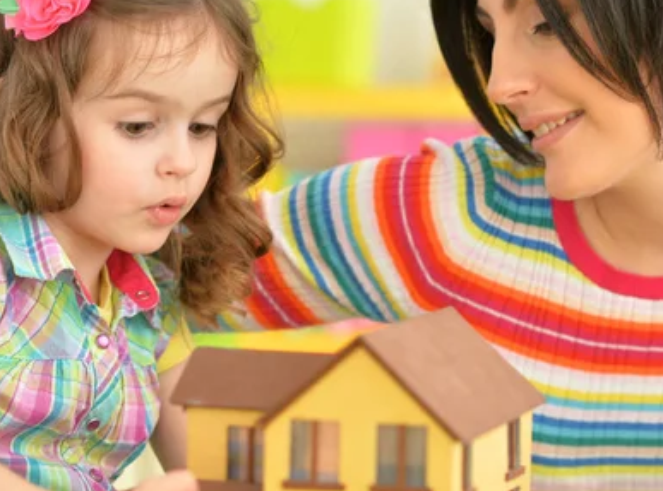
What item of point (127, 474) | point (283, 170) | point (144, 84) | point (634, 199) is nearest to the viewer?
point (144, 84)

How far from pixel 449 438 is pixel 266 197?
0.71 m

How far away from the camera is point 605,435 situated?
1382 mm

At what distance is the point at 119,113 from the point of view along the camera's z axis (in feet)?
3.81

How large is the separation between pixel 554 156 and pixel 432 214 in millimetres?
212

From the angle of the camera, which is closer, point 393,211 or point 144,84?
point 144,84

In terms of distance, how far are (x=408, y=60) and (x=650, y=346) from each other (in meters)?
1.97

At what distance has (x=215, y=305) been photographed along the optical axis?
135cm

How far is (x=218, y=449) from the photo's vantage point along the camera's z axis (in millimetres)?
917

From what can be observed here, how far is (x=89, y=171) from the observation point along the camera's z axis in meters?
1.17

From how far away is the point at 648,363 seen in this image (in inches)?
53.9

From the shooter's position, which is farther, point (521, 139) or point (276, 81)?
point (276, 81)

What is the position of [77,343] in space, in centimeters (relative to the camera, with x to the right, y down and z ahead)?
(-19, 7, 121)

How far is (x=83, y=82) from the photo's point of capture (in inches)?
46.1

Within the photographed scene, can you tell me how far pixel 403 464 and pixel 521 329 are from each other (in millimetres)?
573

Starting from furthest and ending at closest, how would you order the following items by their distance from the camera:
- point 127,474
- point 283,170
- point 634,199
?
point 283,170 → point 127,474 → point 634,199

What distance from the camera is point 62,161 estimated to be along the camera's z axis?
1184mm

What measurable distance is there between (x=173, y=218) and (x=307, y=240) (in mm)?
311

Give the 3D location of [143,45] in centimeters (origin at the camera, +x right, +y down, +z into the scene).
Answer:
(-14, -15, 116)

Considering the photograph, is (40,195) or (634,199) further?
(634,199)

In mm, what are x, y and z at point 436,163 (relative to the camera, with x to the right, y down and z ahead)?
(99, -78, 1507)

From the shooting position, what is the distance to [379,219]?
1.48 meters

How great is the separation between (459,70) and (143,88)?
42cm
